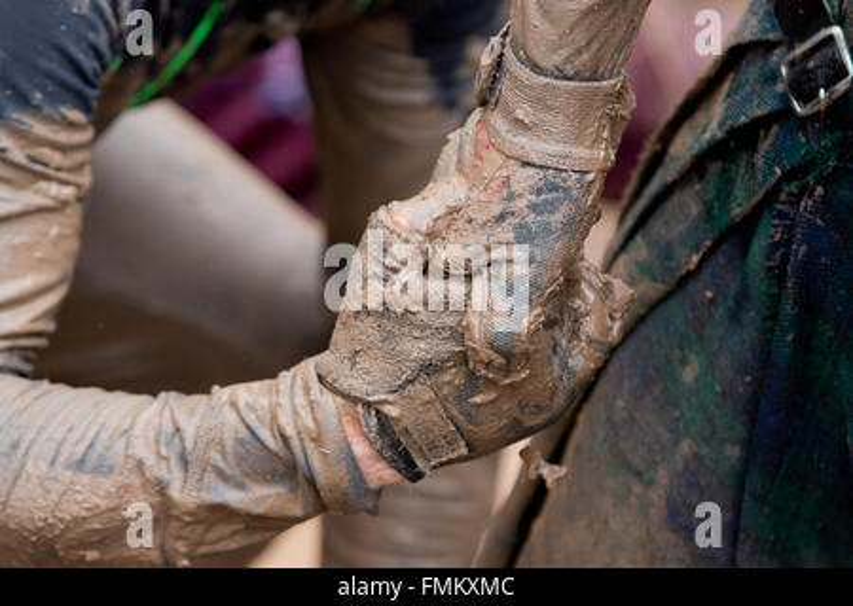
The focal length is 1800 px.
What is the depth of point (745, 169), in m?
1.13
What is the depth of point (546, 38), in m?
0.98
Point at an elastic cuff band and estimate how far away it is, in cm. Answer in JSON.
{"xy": [550, 112], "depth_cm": 99.9}
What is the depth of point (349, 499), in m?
1.07
